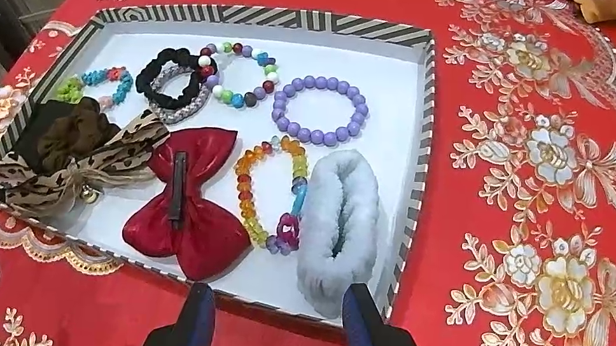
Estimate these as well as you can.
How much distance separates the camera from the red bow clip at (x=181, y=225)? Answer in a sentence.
From the lens, the red bow clip at (x=181, y=225) is about 9.4 inches away.
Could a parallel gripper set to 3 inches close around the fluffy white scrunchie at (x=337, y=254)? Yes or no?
Yes.
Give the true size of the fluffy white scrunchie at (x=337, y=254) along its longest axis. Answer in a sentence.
Lengthwise, the fluffy white scrunchie at (x=337, y=254) comes in at around 3.6 inches.
